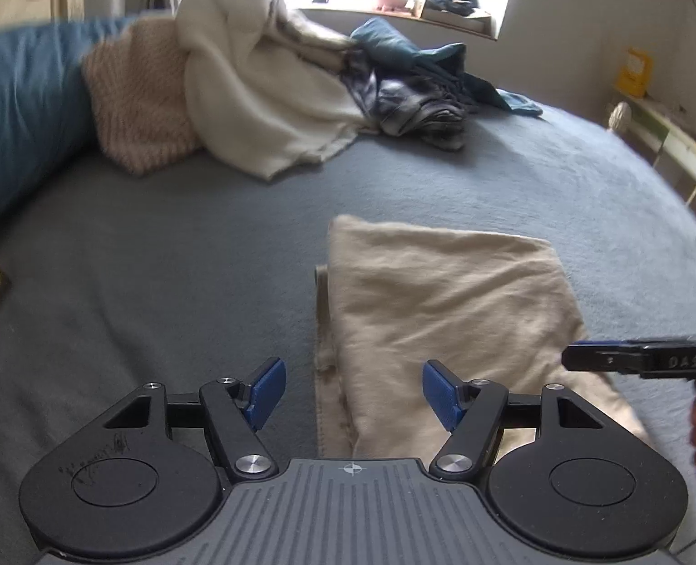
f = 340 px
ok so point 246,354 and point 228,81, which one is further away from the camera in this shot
point 228,81
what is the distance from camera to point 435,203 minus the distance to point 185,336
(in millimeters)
130 millimeters
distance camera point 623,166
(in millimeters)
625 millimeters
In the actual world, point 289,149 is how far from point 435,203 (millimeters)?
184 millimeters
